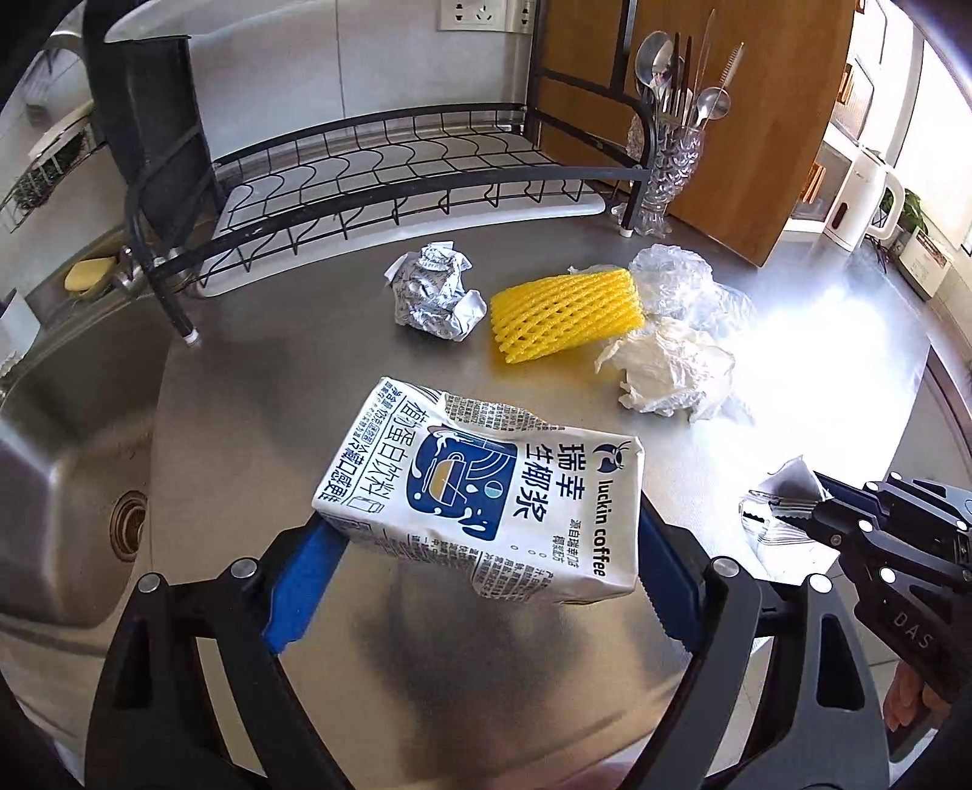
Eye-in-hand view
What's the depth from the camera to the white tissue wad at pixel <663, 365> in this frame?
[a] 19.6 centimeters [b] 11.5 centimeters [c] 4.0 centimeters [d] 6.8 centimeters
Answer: a
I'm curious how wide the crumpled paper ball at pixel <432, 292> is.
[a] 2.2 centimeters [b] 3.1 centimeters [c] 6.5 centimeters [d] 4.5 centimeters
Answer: d
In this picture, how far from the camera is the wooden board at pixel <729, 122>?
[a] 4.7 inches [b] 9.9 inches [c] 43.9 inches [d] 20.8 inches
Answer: b
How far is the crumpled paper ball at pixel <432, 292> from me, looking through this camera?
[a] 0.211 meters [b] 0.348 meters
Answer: a
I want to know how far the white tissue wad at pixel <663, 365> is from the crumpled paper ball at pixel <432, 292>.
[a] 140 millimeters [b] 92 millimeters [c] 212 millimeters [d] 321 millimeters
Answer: a
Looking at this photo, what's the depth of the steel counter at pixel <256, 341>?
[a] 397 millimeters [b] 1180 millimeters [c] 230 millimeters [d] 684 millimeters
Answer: c
